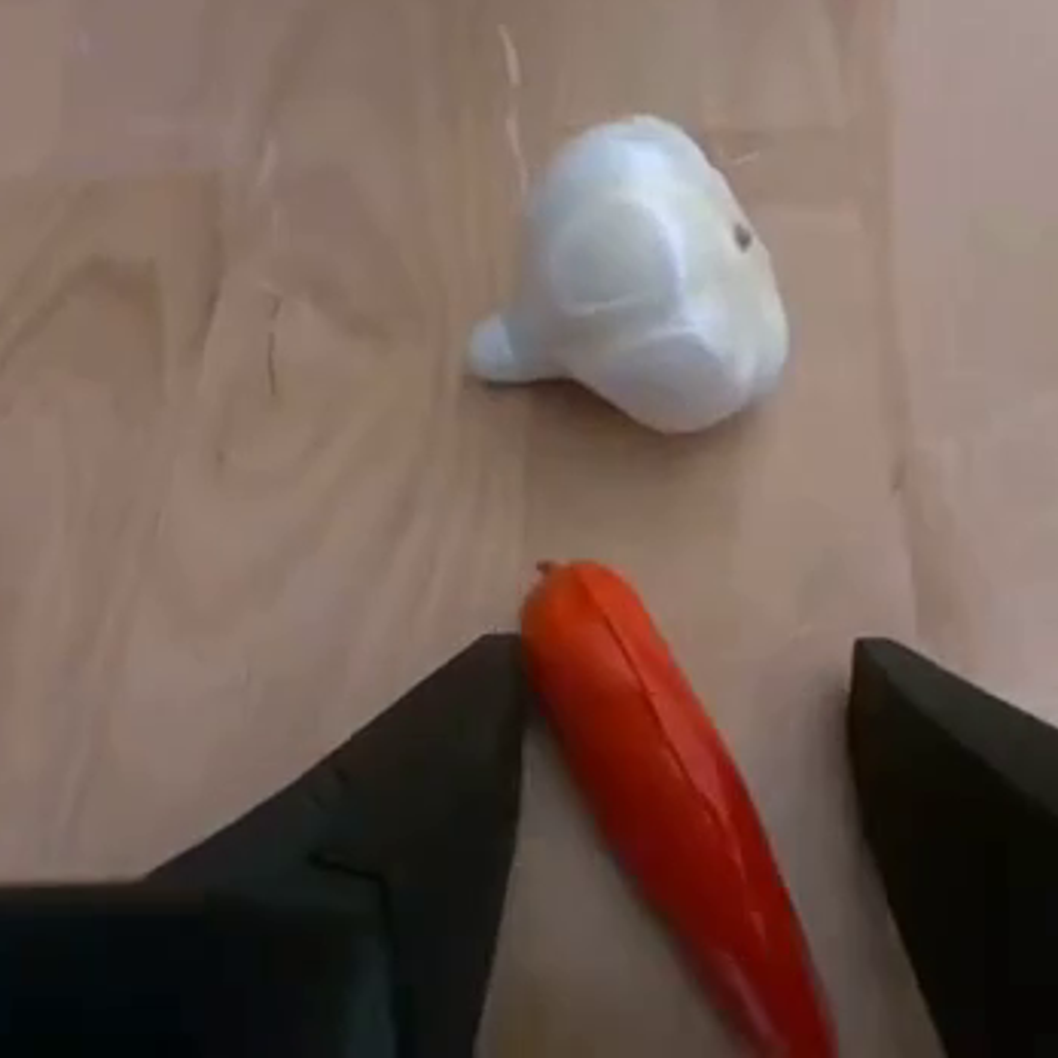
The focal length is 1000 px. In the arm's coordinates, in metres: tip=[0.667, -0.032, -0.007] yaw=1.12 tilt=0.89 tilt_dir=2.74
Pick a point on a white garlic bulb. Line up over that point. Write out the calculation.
White garlic bulb: pixel (644, 312)
Going straight down, the gripper lands at: (694, 682)
Gap right in the image ≈ -0.004 m
Gap up in the image ≈ 0.022 m
Image right, in the arm's axes = (cos(yaw), sin(yaw)) = (cos(1.12), sin(1.12)) = (0.436, 0.900)
Image up, in the arm's axes = (-sin(yaw), cos(yaw)) = (-0.900, 0.436)
Move = gap right × image right + gap up × image up = -0.004 × (0.436, 0.900) + 0.022 × (-0.900, 0.436) = (-0.022, 0.006) m
New position = tip + move = (0.667, -0.032) + (-0.022, 0.006) = (0.645, -0.026) m
Length of the move = √((-0.022)² + 0.006²) = 0.023 m
Lined up before moving (within 0.02 m)? 0.023 ≥ 0.02, so no
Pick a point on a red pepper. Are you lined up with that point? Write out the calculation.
Red pepper: pixel (650, 766)
Going straight down, the gripper lands at: (694, 682)
Gap right in the image ≈ -0.005 m
Gap up in the image ≈ -0.017 m
Image right, in the arm's axes = (cos(yaw), sin(yaw)) = (cos(1.12), sin(1.12)) = (0.436, 0.900)
Image up, in the arm's axes = (-sin(yaw), cos(yaw)) = (-0.900, 0.436)
Move = gap right × image right + gap up × image up = -0.005 × (0.436, 0.900) + (-0.017) × (-0.900, 0.436) = (0.013, -0.012) m
New position = tip + move = (0.667, -0.032) + (0.013, -0.012) = (0.680, -0.044) m
Length of the move = √(0.013² + (-0.012)²) = 0.018 m
Lined up (within 0.02 m)? 0.018 < 0.02, so yes
